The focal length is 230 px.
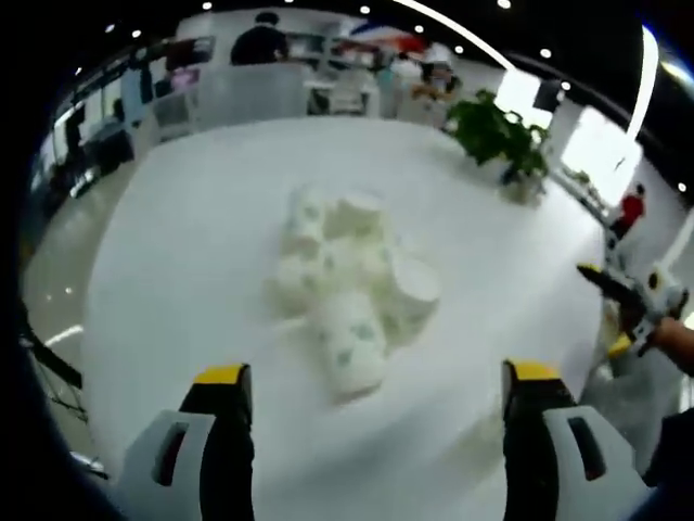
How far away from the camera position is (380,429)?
178 mm

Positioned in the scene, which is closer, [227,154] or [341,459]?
[341,459]

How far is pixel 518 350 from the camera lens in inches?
10.39

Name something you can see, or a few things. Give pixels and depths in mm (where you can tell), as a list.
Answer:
- potted plant (495, 136): 525 mm
- white table (183, 239): 267 mm
- person (260, 43)

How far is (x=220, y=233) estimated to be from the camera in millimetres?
291

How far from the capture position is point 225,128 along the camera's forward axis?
619mm

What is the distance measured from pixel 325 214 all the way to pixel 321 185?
7.29 inches

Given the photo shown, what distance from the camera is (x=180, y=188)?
1.137ft

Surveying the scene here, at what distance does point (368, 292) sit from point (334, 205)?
12.8 centimetres

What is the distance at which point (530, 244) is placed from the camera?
473 mm

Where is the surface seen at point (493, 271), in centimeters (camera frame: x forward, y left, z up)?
(36.4, -21.6, -0.9)

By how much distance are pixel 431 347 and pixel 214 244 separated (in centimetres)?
31.9

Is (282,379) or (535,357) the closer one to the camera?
(282,379)

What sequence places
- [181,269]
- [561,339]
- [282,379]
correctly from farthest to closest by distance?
1. [561,339]
2. [181,269]
3. [282,379]

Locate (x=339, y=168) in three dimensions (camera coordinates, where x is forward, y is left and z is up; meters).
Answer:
(0.492, 0.069, 0.223)

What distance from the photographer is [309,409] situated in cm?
17.8

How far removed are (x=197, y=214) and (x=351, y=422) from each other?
0.39 m

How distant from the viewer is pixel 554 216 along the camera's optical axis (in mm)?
707
